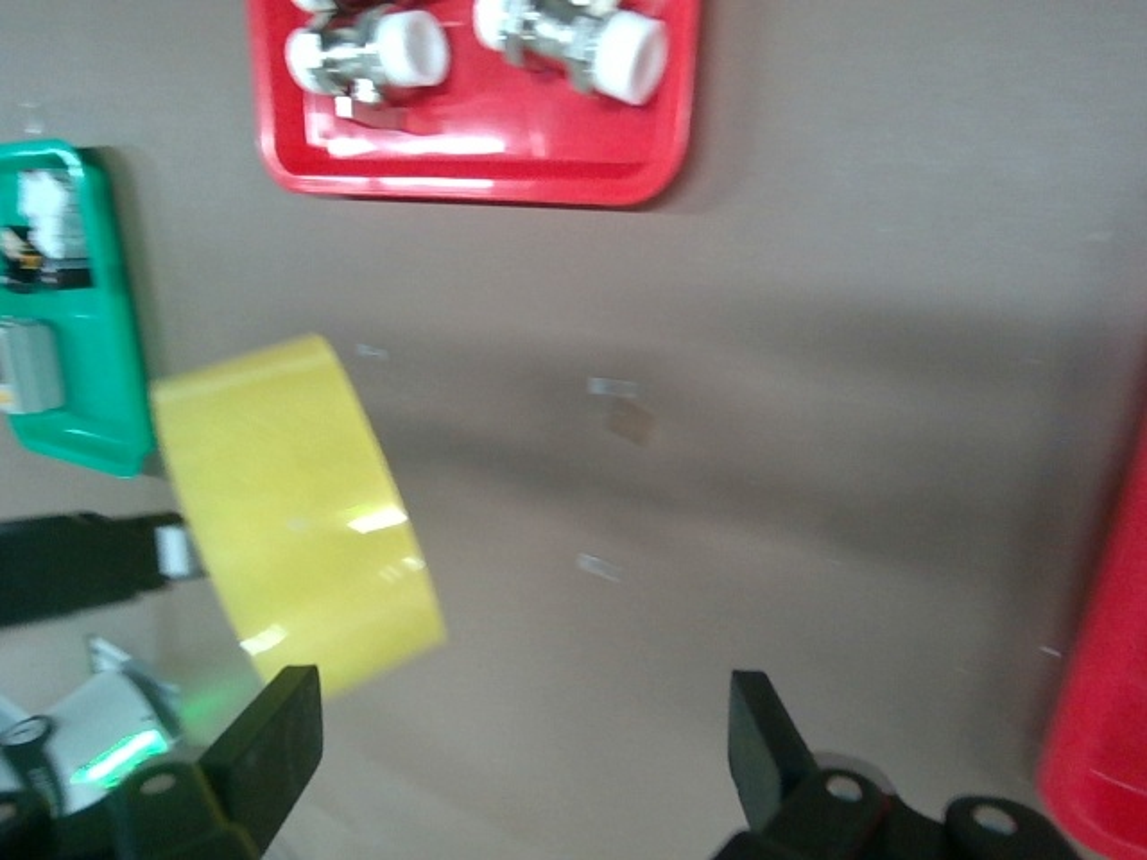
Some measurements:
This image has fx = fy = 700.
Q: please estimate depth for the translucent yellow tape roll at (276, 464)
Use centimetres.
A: Roughly 21.2 cm.
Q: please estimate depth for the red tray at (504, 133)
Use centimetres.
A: Roughly 44.0 cm.
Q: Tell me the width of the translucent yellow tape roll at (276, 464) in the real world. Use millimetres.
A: 58 mm, roughly.
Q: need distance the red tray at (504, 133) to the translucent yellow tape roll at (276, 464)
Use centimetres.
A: 30.6 cm or so.
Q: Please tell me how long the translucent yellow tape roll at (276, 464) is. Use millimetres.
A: close to 115 mm
